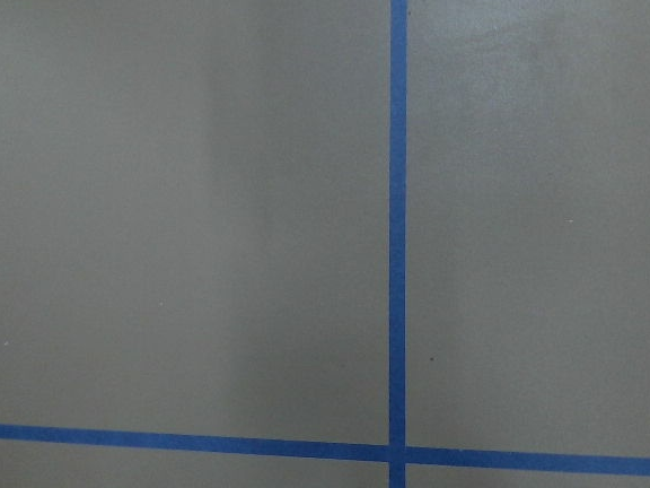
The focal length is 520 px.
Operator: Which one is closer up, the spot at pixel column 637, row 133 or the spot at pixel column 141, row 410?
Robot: spot at pixel column 637, row 133
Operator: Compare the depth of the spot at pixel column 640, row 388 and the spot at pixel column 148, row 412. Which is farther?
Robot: spot at pixel column 148, row 412
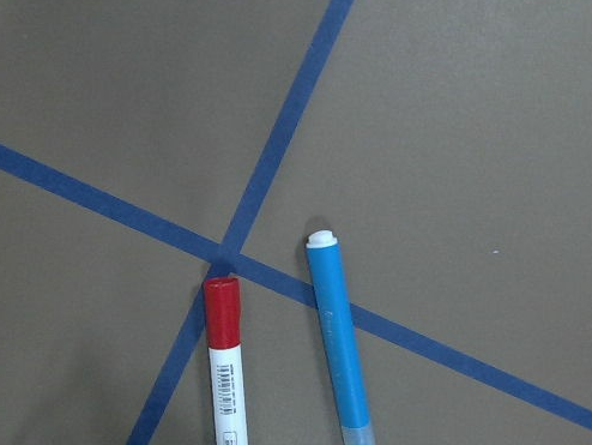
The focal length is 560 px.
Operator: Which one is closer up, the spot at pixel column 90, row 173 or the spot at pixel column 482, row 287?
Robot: spot at pixel column 90, row 173
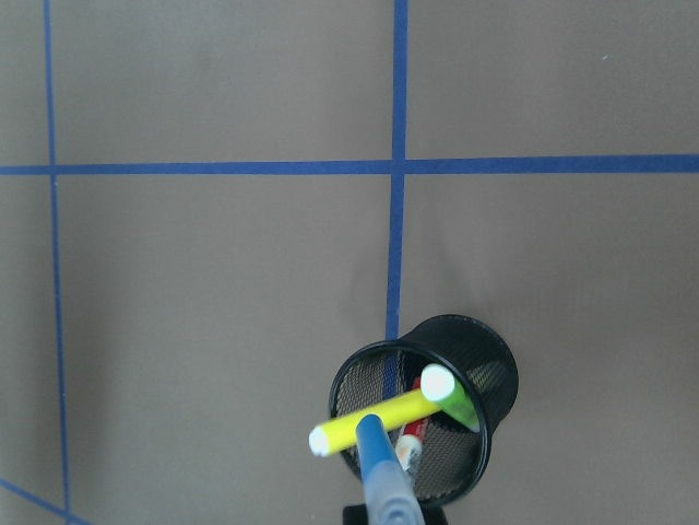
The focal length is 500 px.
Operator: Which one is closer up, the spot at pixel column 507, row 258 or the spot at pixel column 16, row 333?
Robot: spot at pixel column 507, row 258
